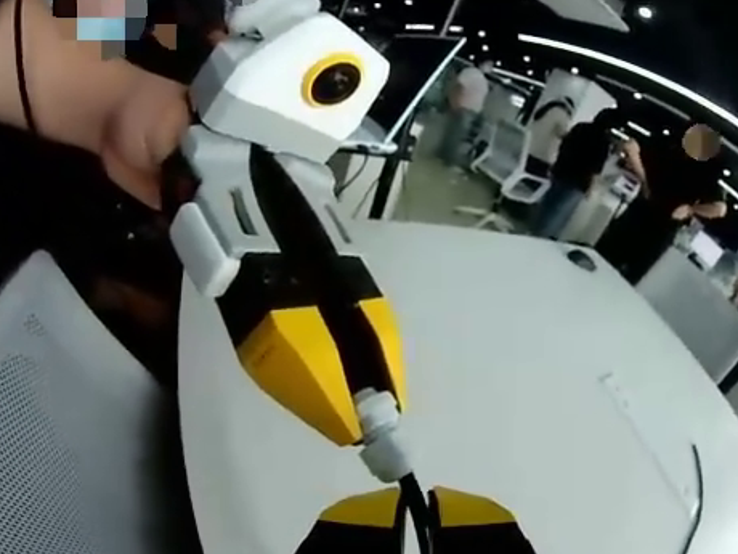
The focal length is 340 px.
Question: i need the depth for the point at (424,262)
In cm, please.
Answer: 57.7 cm.

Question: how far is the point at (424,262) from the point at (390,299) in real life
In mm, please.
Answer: 136 mm.

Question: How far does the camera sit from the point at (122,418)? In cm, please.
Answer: 23.6 cm.

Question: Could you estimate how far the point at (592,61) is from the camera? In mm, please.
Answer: 3387 mm.

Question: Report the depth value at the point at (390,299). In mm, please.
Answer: 470 mm.

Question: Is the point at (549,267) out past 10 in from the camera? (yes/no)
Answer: Yes.

